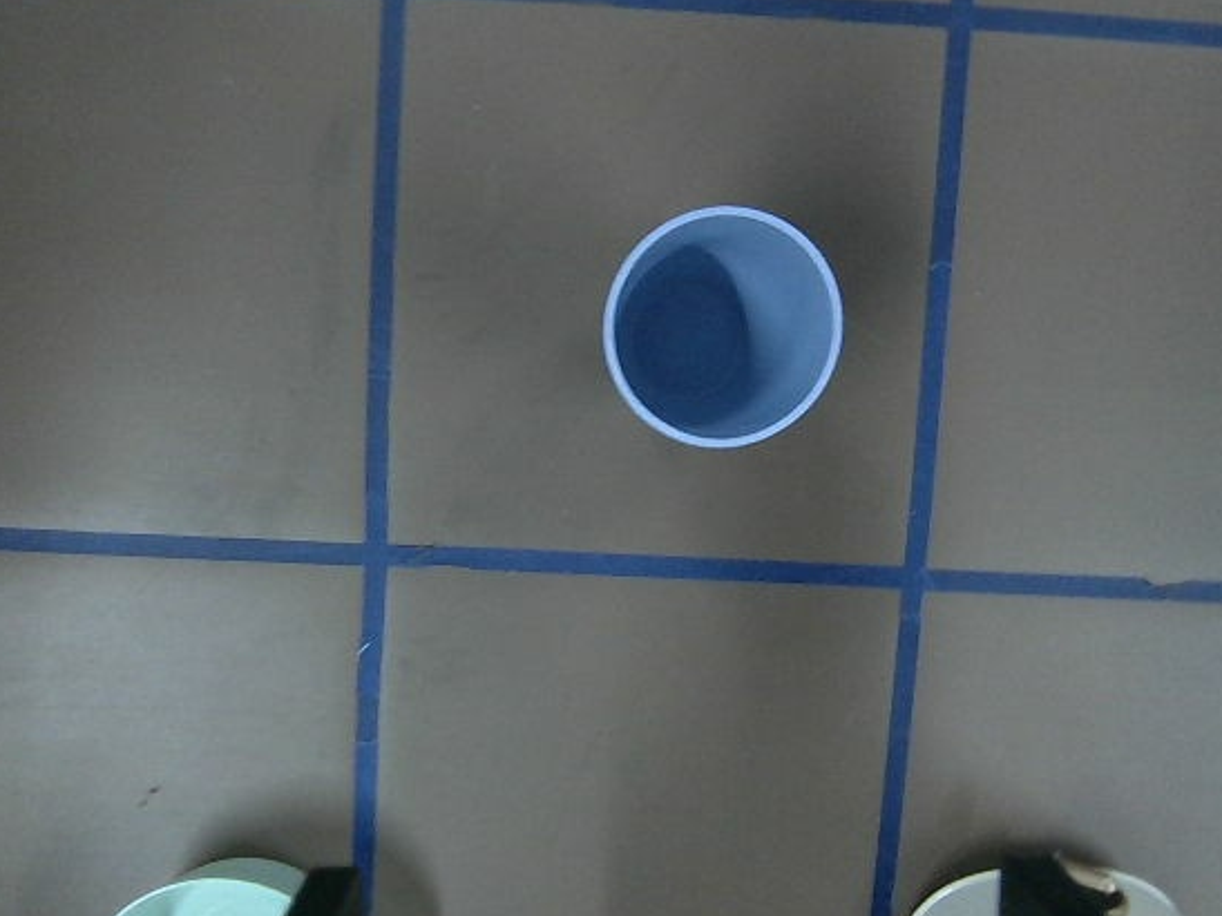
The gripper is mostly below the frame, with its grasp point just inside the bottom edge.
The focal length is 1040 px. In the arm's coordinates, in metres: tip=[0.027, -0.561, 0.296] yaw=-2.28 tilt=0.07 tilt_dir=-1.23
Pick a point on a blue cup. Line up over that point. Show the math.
Blue cup: at (724, 302)
Spot straight below the gripper: (604, 611)
Error right in the picture ≈ 0.053 m
Error up in the picture ≈ 0.130 m
Picture right, in the arm's axes = (cos(yaw), sin(yaw)) = (cos(-2.28), sin(-2.28)) = (-0.651, -0.759)
Picture up, in the arm's axes = (-sin(yaw), cos(yaw)) = (0.759, -0.651)
Move = error right × picture right + error up × picture up = 0.053 × (-0.651, -0.759) + 0.130 × (0.759, -0.651) = (0.064, -0.125) m
Goal = tip + move = (0.027, -0.561) + (0.064, -0.125) = (0.091, -0.686) m
Length of the move = √(0.064² + (-0.125)²) = 0.140 m
Lined up to begin with (within 0.02 m)? 0.140 ≥ 0.02, so no
